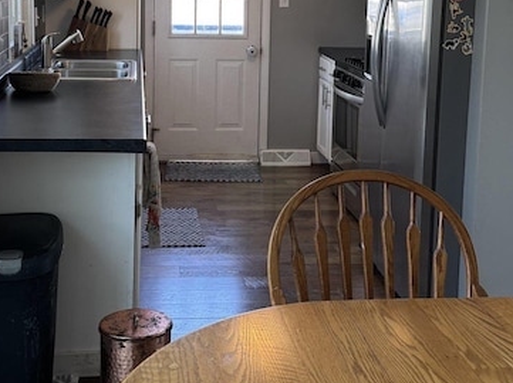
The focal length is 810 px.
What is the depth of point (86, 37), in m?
5.363
